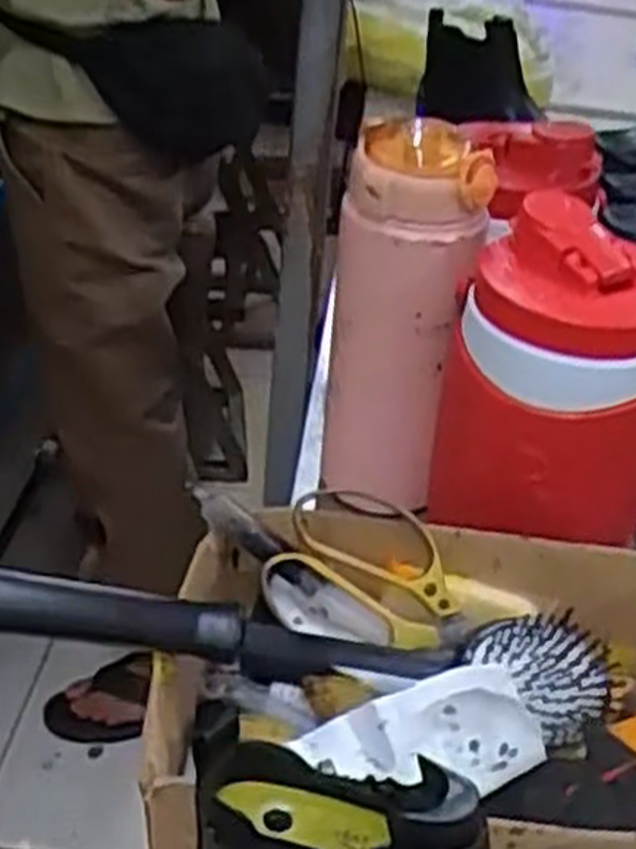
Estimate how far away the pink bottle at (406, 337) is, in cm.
78.0
